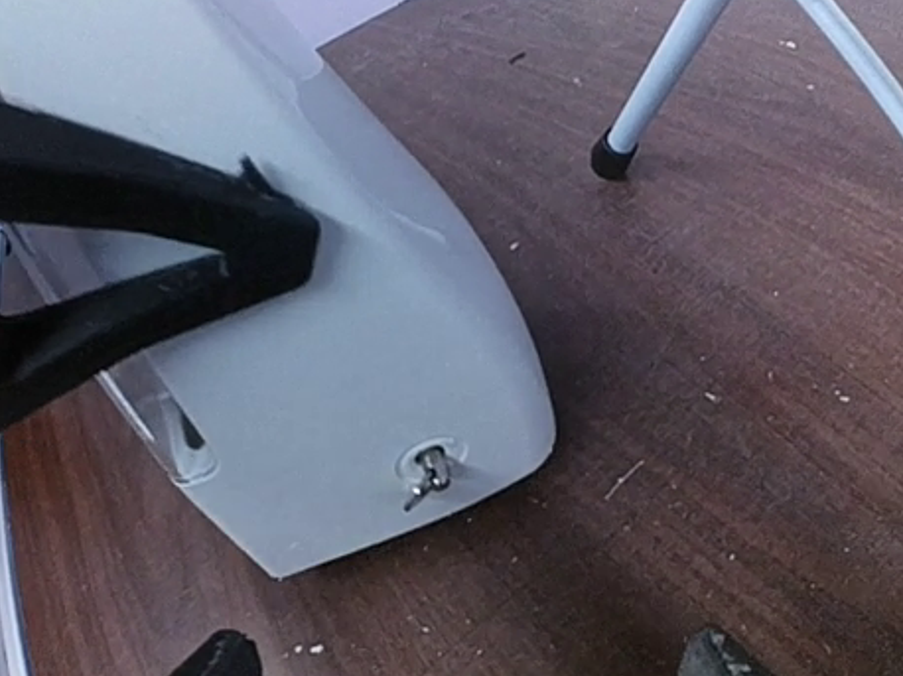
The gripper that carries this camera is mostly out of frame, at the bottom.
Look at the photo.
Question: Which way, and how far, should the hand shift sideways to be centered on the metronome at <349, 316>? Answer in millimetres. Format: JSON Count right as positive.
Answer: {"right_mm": -24}

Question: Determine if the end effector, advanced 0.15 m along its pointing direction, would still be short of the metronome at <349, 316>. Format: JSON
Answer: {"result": false}

